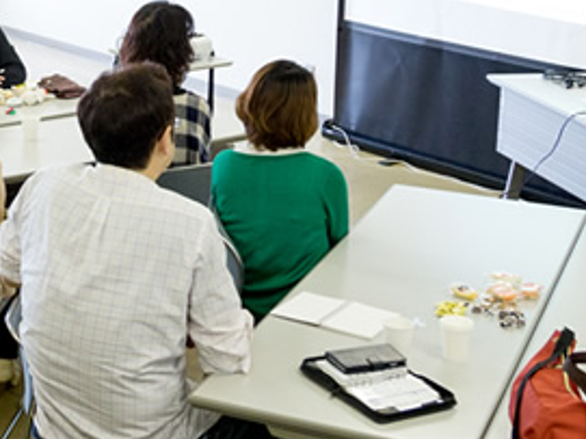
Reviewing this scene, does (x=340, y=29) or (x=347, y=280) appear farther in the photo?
(x=340, y=29)

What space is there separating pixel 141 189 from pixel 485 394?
0.83m

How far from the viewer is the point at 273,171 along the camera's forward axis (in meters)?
3.64

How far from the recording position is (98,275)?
2.81 m

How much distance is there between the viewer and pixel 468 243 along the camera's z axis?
396cm

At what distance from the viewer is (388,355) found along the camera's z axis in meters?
2.99

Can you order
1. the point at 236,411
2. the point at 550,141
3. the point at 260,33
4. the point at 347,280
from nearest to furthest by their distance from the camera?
1. the point at 236,411
2. the point at 347,280
3. the point at 550,141
4. the point at 260,33

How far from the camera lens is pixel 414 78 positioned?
7480 mm

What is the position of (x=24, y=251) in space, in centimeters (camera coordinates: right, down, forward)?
(-59, 7, 301)

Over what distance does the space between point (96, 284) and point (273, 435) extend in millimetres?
559

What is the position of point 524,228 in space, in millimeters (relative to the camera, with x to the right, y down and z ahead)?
(654, 26, 4135)

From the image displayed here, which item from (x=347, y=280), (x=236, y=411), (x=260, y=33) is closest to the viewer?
(x=236, y=411)

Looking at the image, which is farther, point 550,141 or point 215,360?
point 550,141

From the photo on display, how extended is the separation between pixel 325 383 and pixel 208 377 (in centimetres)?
24

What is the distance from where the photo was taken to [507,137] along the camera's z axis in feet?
20.6

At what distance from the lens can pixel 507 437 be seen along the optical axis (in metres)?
2.77

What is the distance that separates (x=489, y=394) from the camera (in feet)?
9.68

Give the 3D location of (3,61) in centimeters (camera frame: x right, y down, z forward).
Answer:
(-123, -68, 576)

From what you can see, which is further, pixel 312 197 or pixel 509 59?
pixel 509 59

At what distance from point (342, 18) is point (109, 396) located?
5.24 m

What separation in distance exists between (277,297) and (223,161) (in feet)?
1.29

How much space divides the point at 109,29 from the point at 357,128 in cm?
270

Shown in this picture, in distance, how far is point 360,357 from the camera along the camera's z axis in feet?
9.72
